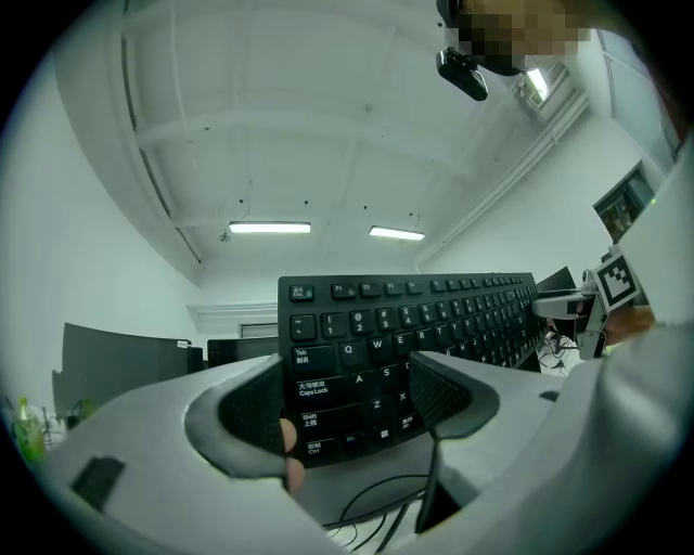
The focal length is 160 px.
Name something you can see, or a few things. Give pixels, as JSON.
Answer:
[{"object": "keyboard", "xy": [413, 326]}]

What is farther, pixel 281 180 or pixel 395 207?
pixel 395 207

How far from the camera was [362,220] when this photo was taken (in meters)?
3.131

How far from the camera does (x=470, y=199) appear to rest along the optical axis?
3007 mm

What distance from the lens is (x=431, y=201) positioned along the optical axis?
9.936 feet

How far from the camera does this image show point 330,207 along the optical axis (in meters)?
2.850

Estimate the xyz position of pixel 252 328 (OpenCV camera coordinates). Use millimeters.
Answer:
(-2061, 1132, 3102)

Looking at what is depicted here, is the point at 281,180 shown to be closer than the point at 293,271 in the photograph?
Yes

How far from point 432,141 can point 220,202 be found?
11.447 ft

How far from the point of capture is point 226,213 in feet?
7.745

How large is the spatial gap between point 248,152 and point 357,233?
2.445 meters

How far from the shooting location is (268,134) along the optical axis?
5.133ft

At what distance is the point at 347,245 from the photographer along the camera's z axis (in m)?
3.723

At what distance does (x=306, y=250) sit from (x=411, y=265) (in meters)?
2.858

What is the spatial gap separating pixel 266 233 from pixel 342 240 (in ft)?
5.196

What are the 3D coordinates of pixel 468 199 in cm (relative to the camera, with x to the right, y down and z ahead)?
(270.7, -172.0, 301.7)

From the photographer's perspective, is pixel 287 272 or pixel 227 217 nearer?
pixel 227 217

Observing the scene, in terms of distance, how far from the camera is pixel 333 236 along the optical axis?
3395 millimetres
